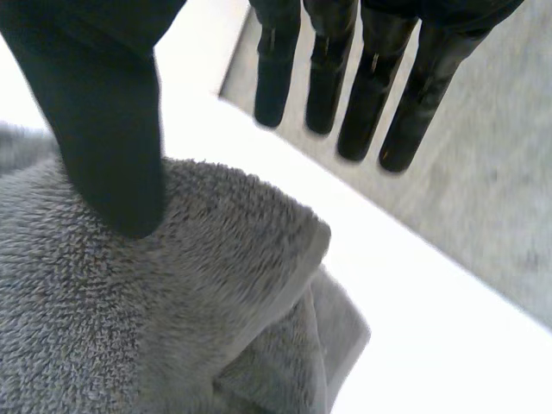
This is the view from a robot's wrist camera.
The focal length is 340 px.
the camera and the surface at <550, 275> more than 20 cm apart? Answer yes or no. Yes
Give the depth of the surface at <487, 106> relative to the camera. 52.6 cm
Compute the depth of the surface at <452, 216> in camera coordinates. 56.6 cm
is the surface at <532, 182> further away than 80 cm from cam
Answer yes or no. No
